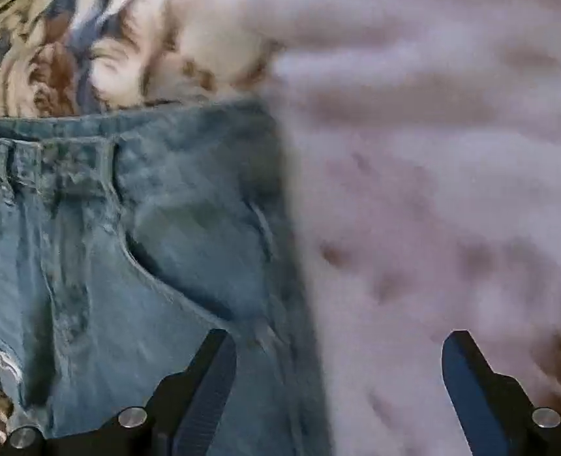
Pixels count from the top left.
Can you tell how far the spot at (351, 89) is from the camera, in mm? Digits only.
Answer: 188
Distance to the spot at (25, 322) exceeds distance to the spot at (396, 438) by how much, in mm? Digits only.
Answer: 134
does the spot at (133, 100) sit closer to the lens than the spot at (474, 74) does
Reply YES or NO.
Answer: NO
what's the real distance the spot at (25, 322) to the spot at (396, 438)
I need it in mm. Digits only.
Answer: 350
What depth would a depth sensor at the camera report for the spot at (201, 122), in mm? Digits only.
Answer: 230
Tell me how far into the scene the spot at (106, 79) sits, measured from the camera. I need it in mm. Digits only.
Answer: 278
Tell me how far it is between the spot at (474, 74) and the spot at (106, 79). I need it in mm. Digits only.
Answer: 259
I'm wondering how far the spot at (133, 100) is from the spot at (351, 89). I need it in mm. Digits only.
Answer: 160
